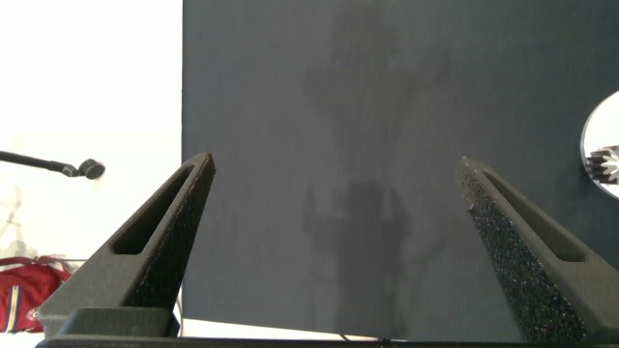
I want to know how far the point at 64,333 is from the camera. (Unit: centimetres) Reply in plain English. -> The point at 64,333 is at a depth of 6.1 centimetres.
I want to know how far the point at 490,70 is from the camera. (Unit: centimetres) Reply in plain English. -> The point at 490,70 is at a depth of 38.0 centimetres.
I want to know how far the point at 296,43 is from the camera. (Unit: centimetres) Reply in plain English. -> The point at 296,43 is at a depth of 42.0 centimetres.
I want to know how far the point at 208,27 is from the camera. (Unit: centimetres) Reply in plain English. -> The point at 208,27 is at a depth of 44.2 centimetres.
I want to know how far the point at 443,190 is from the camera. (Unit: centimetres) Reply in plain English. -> The point at 443,190 is at a depth of 39.0 centimetres.
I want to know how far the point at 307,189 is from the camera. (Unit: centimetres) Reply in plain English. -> The point at 307,189 is at a depth of 41.9 centimetres.
